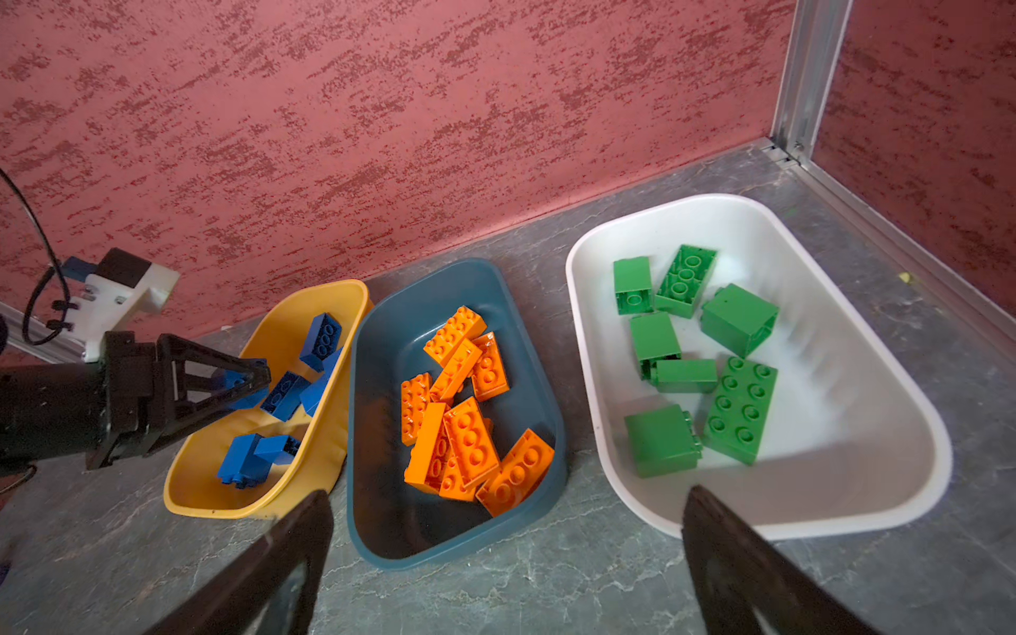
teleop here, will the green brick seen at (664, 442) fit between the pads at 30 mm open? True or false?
False
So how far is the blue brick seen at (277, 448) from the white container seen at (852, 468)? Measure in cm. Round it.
46 cm
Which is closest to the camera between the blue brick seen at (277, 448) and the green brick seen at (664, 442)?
The green brick
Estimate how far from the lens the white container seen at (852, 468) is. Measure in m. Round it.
0.22 m
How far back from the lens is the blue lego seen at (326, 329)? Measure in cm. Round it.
46 cm
